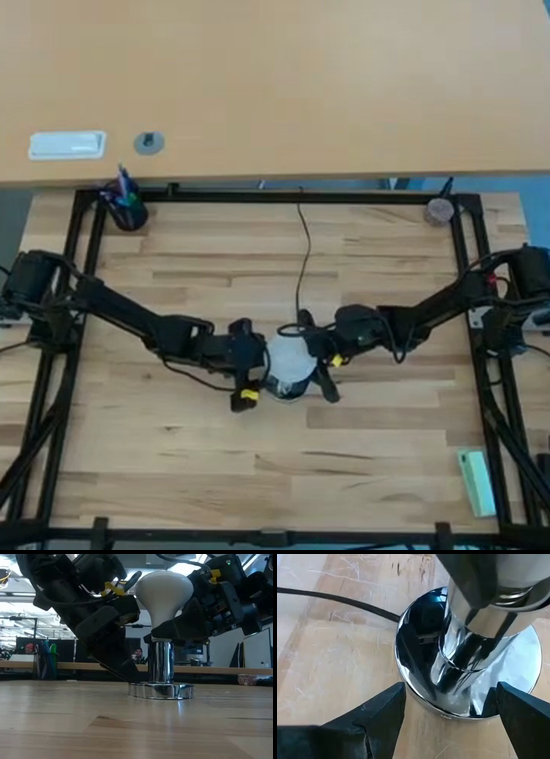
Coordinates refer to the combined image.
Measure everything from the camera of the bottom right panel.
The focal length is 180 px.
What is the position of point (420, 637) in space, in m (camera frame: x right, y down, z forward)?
(0.005, -0.012, 0.113)

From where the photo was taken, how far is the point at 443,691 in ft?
0.33

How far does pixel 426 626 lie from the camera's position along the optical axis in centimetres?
11.6

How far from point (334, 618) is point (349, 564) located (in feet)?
0.17

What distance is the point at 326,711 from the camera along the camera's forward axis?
11.0 cm

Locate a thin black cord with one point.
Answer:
[320,595]

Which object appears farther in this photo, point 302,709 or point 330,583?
point 330,583

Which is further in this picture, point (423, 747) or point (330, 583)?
point (330, 583)

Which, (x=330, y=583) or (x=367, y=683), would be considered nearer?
(x=367, y=683)

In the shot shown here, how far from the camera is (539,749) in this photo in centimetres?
6.2

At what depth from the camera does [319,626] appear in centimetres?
13.2

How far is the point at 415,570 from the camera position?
151mm

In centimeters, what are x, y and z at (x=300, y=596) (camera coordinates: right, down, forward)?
(-8.3, -4.4, 14.1)

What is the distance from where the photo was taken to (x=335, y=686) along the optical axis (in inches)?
4.55

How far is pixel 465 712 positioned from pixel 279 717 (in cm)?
10.5

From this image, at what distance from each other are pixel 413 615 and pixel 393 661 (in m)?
0.03

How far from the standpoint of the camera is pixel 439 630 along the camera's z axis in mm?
114
